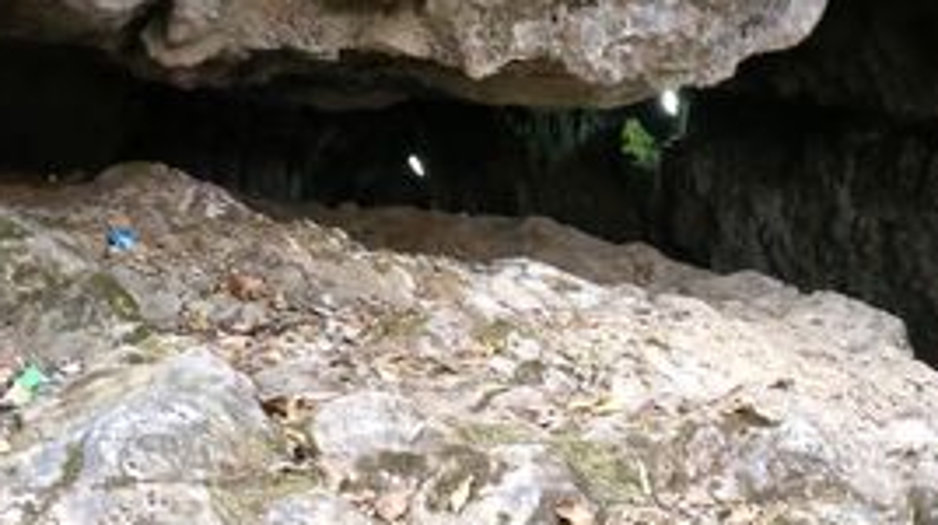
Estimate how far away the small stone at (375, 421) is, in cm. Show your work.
Opposite edges: (309, 434), (426, 418)
True size ~ 32.9 cm
Size in pixels = sqrt((426 - 309)**2 + (434 - 418)**2) = 118 px
Focal length ~ 1430 px
Depth = focal length * true size / size in pixels = 1430 * 32.9 / 118 = 398.7 cm
